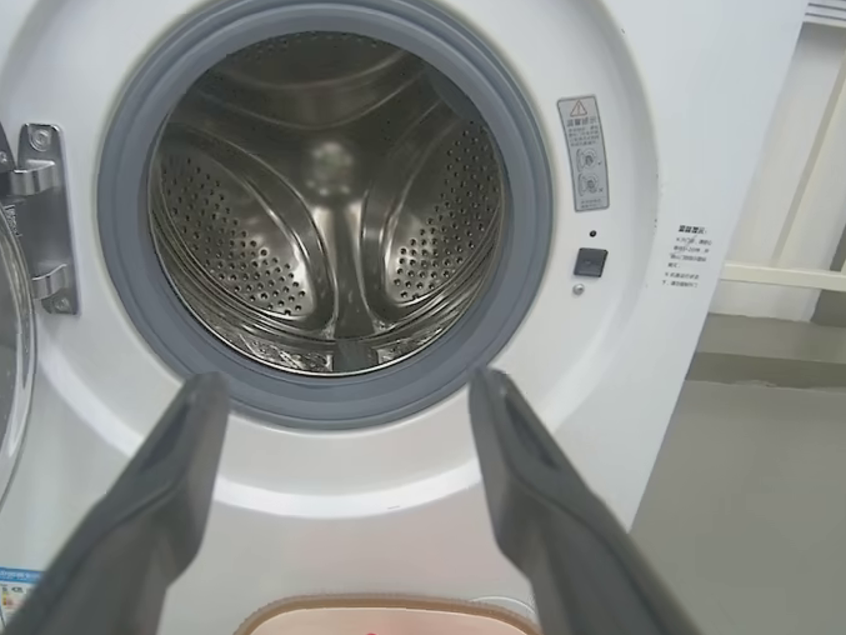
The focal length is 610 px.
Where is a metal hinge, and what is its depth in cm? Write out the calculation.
Pixel: (38, 199)
Endpoints: (27, 124), (46, 307)
Size in the image = √((46 − 27)² + (307 − 124)²) = 184 px
Physical size ≈ 12.6 cm
Distance from the camera = focal length × physical size ÷ size in the image = 610 × 12.6 ÷ 184 = 41.8 cm
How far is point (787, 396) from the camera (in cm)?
121.5
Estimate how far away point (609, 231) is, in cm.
44.3
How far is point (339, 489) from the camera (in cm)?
52.5
